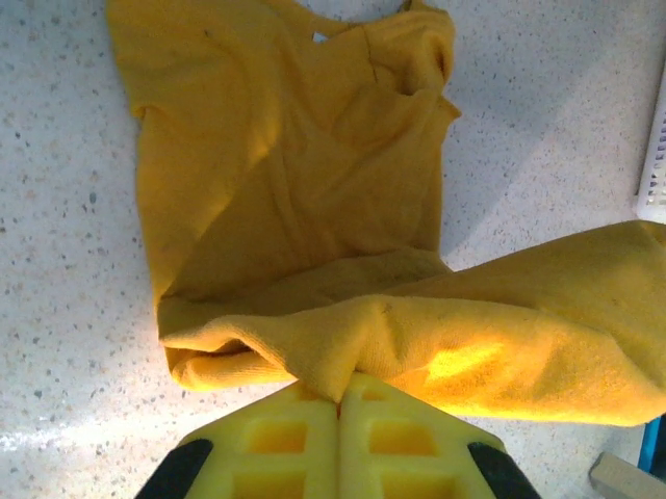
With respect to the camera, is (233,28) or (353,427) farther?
(233,28)

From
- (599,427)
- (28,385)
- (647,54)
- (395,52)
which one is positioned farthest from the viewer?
(599,427)

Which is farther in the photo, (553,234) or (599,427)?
(599,427)

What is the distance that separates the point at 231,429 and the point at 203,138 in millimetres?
188

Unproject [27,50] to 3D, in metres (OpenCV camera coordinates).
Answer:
(-0.144, -0.093, 0.189)

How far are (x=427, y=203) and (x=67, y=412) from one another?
0.869 feet

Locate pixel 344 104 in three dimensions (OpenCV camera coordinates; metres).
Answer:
(0.008, -0.096, 0.267)

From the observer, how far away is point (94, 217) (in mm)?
210

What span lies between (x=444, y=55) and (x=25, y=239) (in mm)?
285

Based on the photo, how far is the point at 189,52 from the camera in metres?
0.214

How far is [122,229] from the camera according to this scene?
21.7 cm

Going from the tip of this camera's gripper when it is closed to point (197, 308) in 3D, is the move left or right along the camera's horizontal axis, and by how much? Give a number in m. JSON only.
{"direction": "left", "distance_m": 0.076}

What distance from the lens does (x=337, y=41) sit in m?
0.260

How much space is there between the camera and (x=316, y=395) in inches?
3.12

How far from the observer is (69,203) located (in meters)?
0.204

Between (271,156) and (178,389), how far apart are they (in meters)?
0.150

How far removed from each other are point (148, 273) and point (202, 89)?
4.14 inches

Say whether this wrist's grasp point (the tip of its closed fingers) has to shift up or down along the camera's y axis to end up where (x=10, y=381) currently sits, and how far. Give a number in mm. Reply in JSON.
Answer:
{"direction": "down", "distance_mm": 32}

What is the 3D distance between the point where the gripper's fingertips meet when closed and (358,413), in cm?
2.3

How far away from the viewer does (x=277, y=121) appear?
23.7cm

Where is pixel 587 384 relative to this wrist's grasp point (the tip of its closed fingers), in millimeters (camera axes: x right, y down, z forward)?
(69, 3, 17)

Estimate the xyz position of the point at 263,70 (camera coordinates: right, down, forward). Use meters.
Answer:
(-0.039, -0.100, 0.226)

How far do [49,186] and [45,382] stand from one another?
10.1cm

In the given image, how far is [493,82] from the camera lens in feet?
1.124

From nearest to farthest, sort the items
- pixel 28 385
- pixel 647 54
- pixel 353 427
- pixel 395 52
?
1. pixel 353 427
2. pixel 28 385
3. pixel 395 52
4. pixel 647 54

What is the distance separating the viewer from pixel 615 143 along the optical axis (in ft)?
1.472

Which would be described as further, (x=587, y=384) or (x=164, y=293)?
(x=164, y=293)
